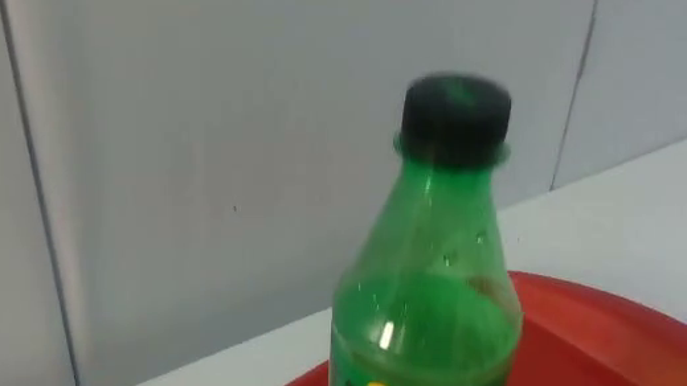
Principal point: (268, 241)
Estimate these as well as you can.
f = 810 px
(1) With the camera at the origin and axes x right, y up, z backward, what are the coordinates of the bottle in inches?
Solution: (1.9, -1.0, -9.9)
